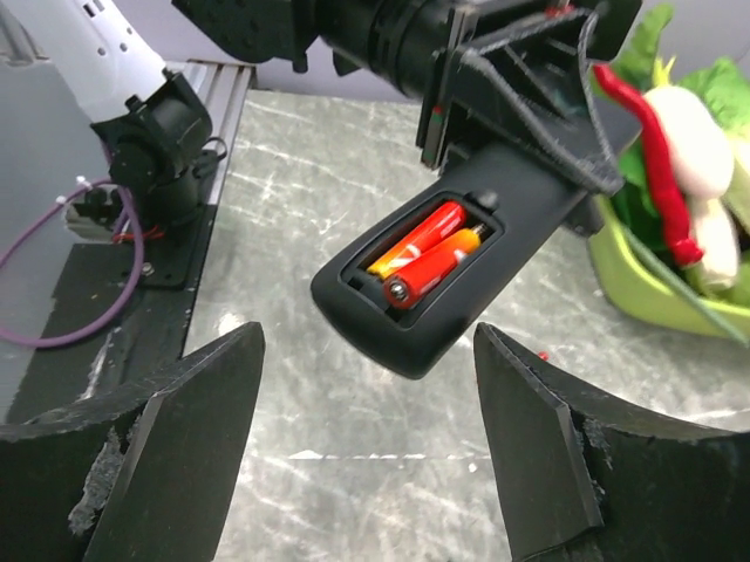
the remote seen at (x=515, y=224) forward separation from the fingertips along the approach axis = 4 centimeters
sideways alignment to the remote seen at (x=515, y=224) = right by 5 centimeters
